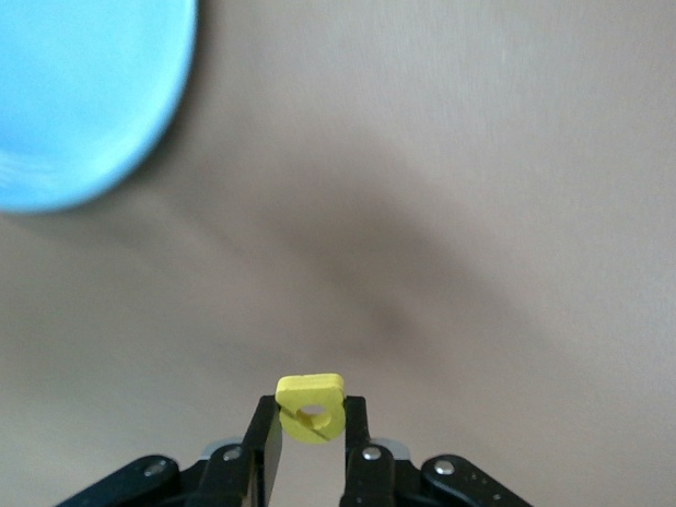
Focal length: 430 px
**Question:** Where along the depth axis is pixel (287, 20), counting from the camera?
**Answer:** 0.190 m.

**Question:** Estimate the distance between the camera and pixel (503, 378).
**Answer:** 0.231 m.

**Question:** So is pixel (481, 283) further from the camera than 0.4 m, would you say?
**Answer:** No.

**Question:** What's the 3D distance pixel (481, 283) to pixel (4, 19)?
**Answer:** 0.259 m.

**Question:** Distance between pixel (287, 20) and pixel (503, 378) please
**Answer:** 0.211 m.

**Question:** Tell me the distance between the camera and pixel (4, 19).
**Answer:** 0.196 m.

